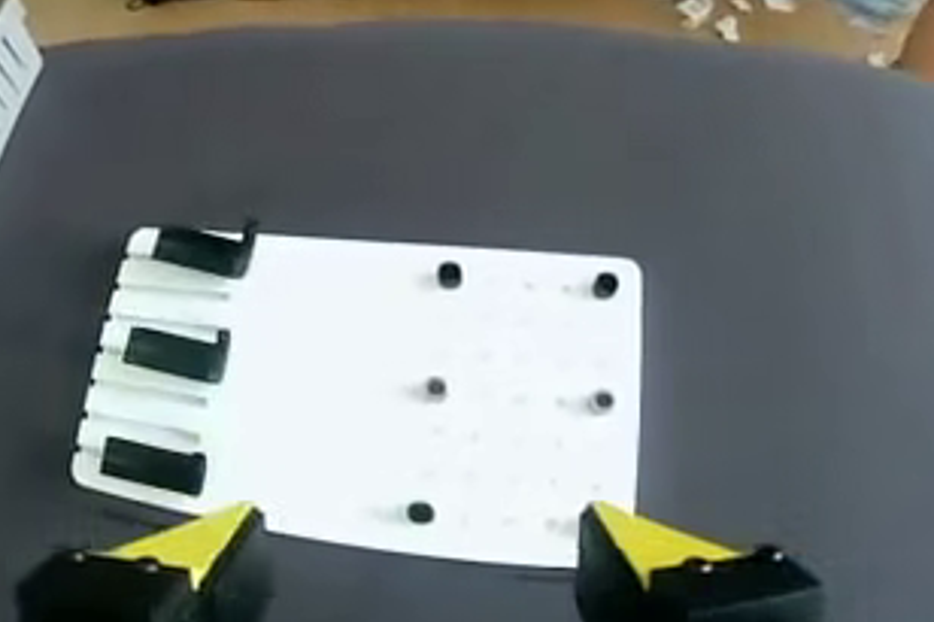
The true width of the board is 16.0 centimetres.
